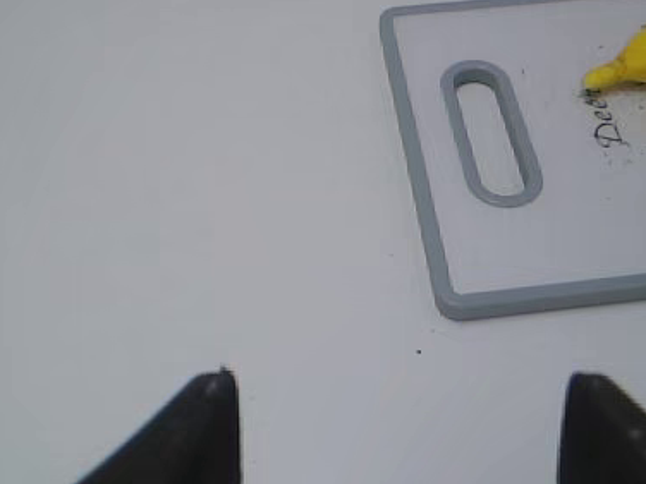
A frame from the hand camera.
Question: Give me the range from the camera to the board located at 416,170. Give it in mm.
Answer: 439 mm

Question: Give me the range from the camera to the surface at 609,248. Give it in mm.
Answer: 402 mm

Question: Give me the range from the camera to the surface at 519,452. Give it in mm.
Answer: 350 mm

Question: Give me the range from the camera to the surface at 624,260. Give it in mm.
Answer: 397 mm

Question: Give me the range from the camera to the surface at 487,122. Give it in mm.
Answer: 462 mm

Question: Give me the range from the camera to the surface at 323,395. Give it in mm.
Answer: 372 mm

